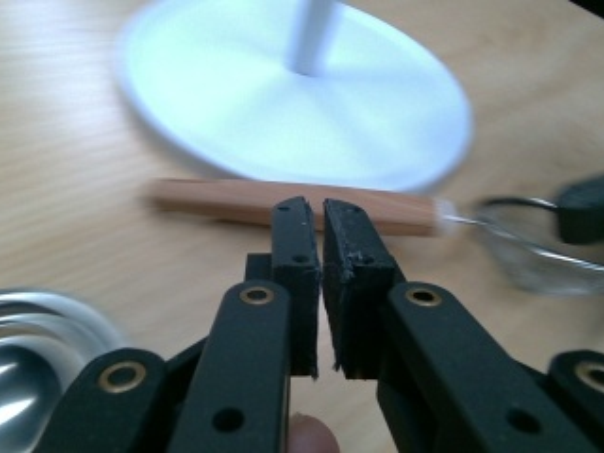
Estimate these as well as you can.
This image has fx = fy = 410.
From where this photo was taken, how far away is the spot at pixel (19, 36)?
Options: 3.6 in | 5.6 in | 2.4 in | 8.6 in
8.6 in
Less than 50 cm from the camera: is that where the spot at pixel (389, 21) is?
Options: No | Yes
Yes
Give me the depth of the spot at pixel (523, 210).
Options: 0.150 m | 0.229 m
0.229 m
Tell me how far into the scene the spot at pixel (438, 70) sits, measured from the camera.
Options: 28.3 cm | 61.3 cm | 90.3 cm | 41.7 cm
28.3 cm
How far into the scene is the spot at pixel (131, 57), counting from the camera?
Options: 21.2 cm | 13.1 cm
21.2 cm
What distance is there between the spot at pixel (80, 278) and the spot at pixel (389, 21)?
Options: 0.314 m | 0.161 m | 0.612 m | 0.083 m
0.314 m
